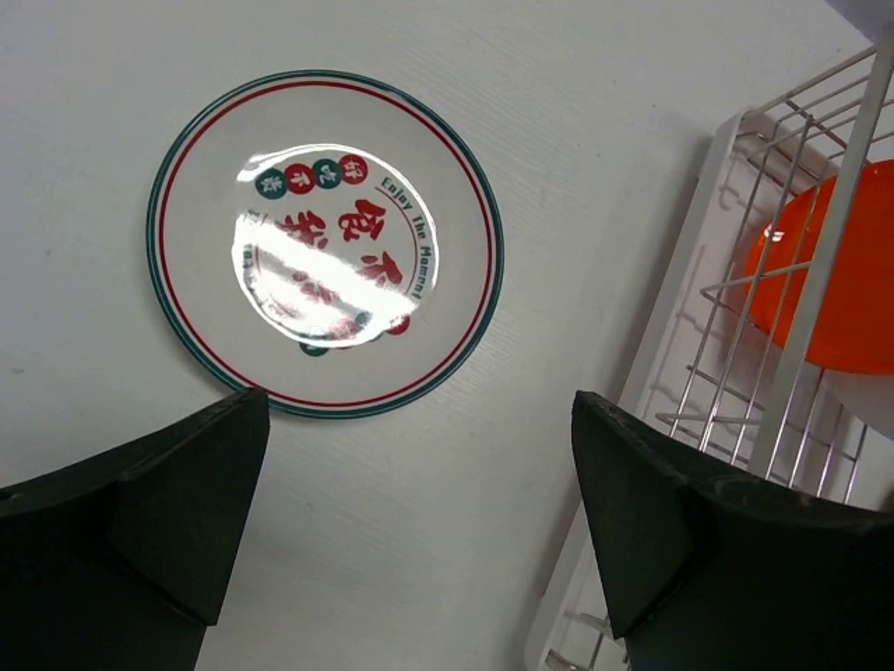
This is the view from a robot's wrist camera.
Of the right or left border of the picture, which does the dish rack near x=713, y=383 sit nearer to? -> right
When the dish rack near x=713, y=383 is dragged toward the photo's centre, which side of it trails, left or right? -> right
